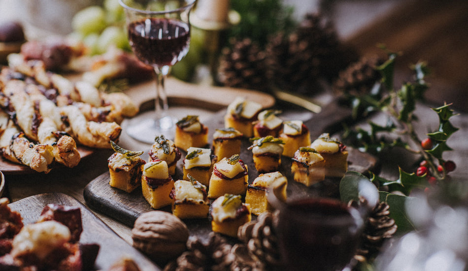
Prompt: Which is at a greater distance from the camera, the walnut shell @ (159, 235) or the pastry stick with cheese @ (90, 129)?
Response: pastry stick with cheese

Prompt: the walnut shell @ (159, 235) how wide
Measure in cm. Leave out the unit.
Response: 3.4

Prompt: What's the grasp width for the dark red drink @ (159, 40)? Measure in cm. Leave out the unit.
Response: 5.8

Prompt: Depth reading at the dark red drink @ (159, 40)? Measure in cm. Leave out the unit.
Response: 50.1

